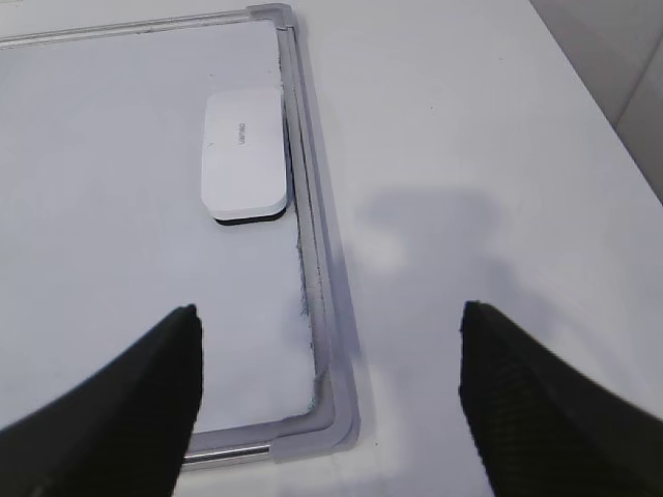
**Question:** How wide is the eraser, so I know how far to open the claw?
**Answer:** 0.061m

